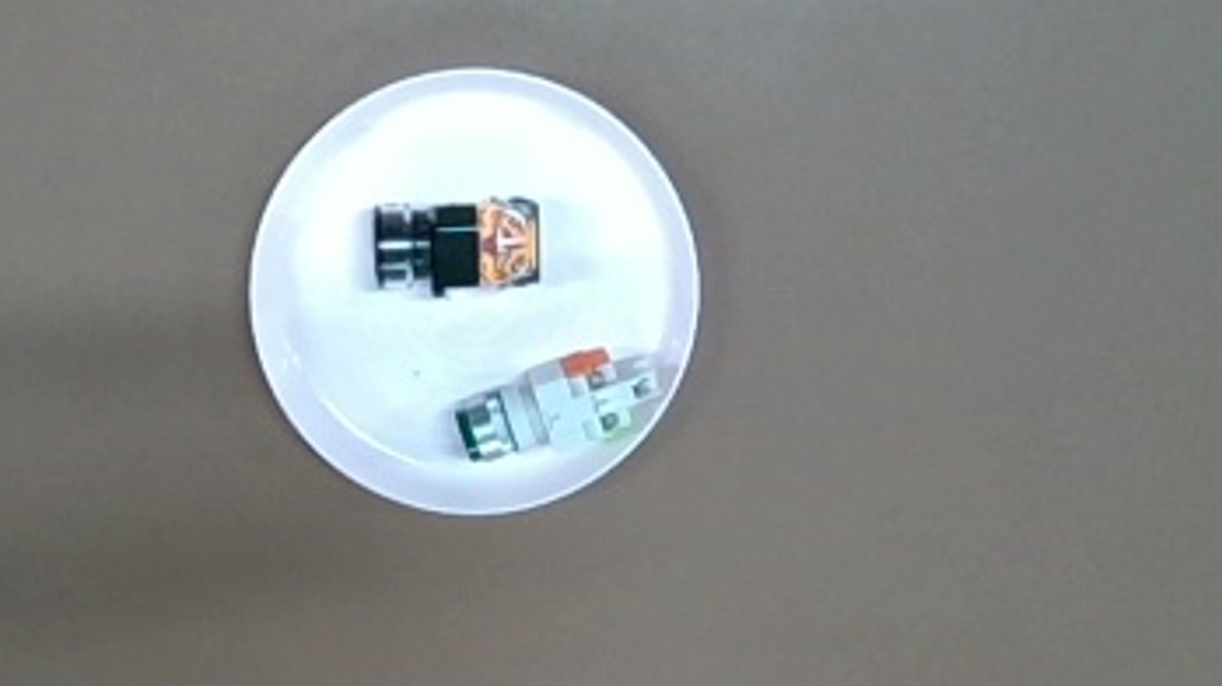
Answer: to be horizontally centred in the photo, the white plate @ column 334, row 369 moves right.
Toward the orange switch, the white plate @ column 334, row 369 must move in the image in this vertical direction: up.
